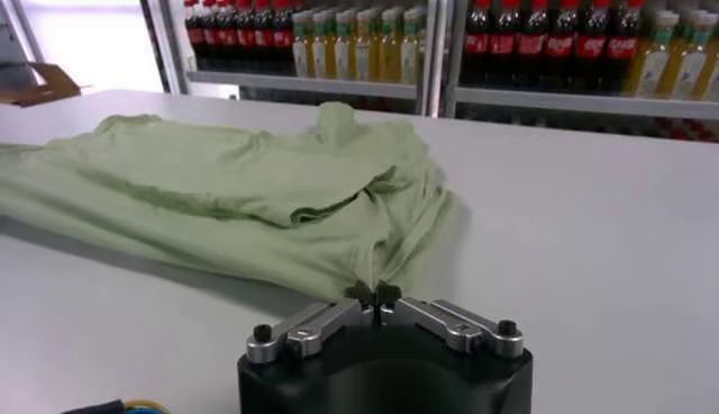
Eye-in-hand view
The point at column 282, row 77 appears at a camera distance of 4 feet.
Between the point at column 206, row 261 and the point at column 197, row 92, the greater distance from the camera belongs to the point at column 197, row 92.
Relative to the camera, the point at column 137, row 23 sits at a depth of 7 feet.
The distance of the point at column 516, row 123 from the point at column 137, row 23 is about 7 feet.
The distance between the lens and the point at column 515, row 138 is 2 feet.
The camera is separated from the point at column 516, row 123 by 4 feet.
